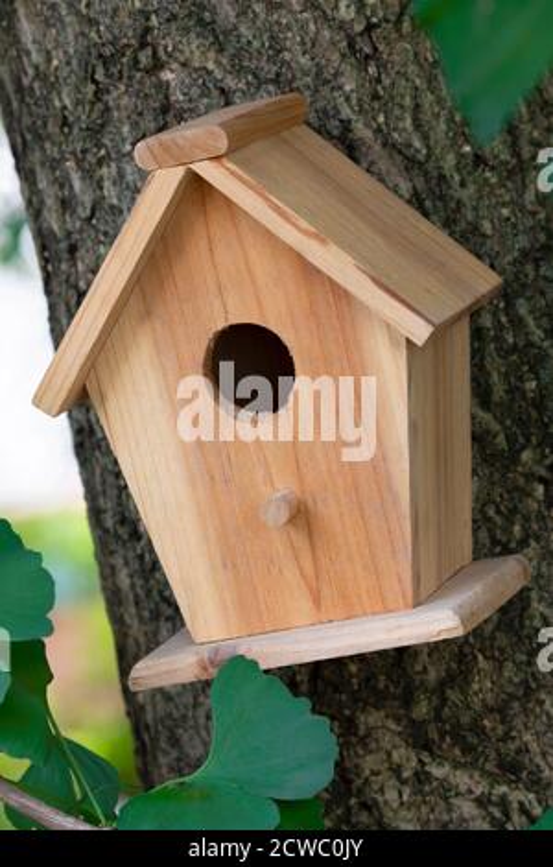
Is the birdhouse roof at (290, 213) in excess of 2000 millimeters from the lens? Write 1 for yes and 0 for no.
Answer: 0
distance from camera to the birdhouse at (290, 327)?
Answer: 859 millimeters.
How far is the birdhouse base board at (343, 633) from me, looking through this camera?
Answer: 856 millimeters.
